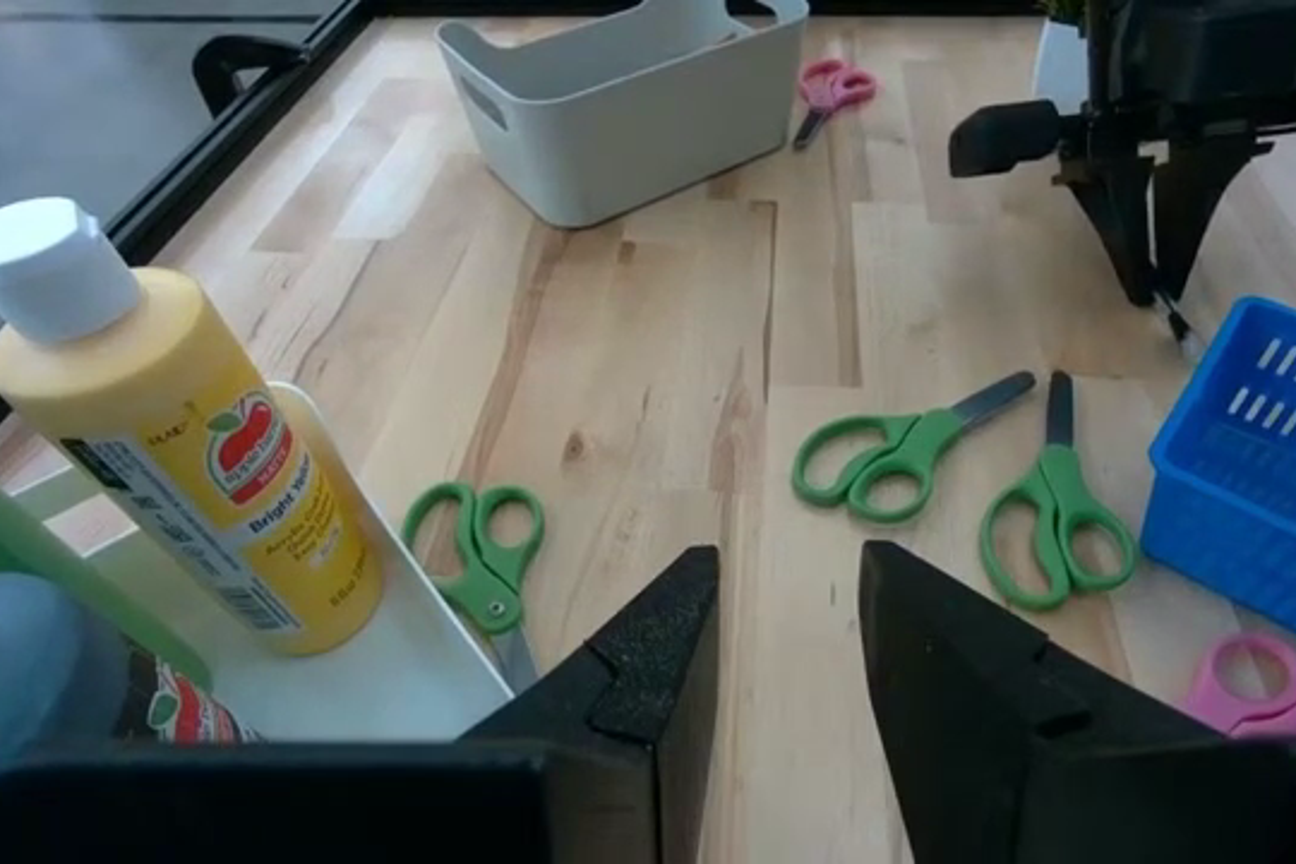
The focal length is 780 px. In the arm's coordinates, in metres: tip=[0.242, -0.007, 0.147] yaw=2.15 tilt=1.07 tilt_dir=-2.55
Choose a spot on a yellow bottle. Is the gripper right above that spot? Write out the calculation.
Yellow bottle: at (118, 363)
Where the gripper would land: (772, 862)
Gap right in the picture ≈ -0.151 m
Gap up in the picture ≈ 0.074 m
Picture right, in the arm's axes = (cos(yaw), sin(yaw)) = (cos(2.15), sin(2.15)) = (-0.547, 0.837)
Picture up, in the arm's axes = (-sin(yaw), cos(yaw)) = (-0.837, -0.547)
Move = gap right × picture right + gap up × picture up = -0.151 × (-0.547, 0.837) + 0.074 × (-0.837, -0.547) = (0.021, -0.167) m
New position = tip + move = (0.242, -0.007) + (0.021, -0.167) = (0.263, -0.174) m
Distance to move = √(0.021² + (-0.167)²) = 0.168 m
Lined up (within 0.02 m)? 0.168 ≥ 0.02, so no
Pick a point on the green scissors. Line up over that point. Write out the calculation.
Green scissors: at (1052, 488)
Where the gripper would land: (772, 862)
Gap right in the picture ≈ 0.119 m
Gap up in the picture ≈ 0.133 m
Picture right, in the arm's axes = (cos(yaw), sin(yaw)) = (cos(2.15), sin(2.15)) = (-0.547, 0.837)
Picture up, in the arm's axes = (-sin(yaw), cos(yaw)) = (-0.837, -0.547)
Move = gap right × picture right + gap up × picture up = 0.119 × (-0.547, 0.837) + 0.133 × (-0.837, -0.547) = (-0.176, 0.027) m
New position = tip + move = (0.242, -0.007) + (-0.176, 0.027) = (0.066, 0.020) m
Distance to move = √((-0.176)² + 0.027²) = 0.178 m
Lined up already (within 0.02 m)? 0.178 ≥ 0.02, so no
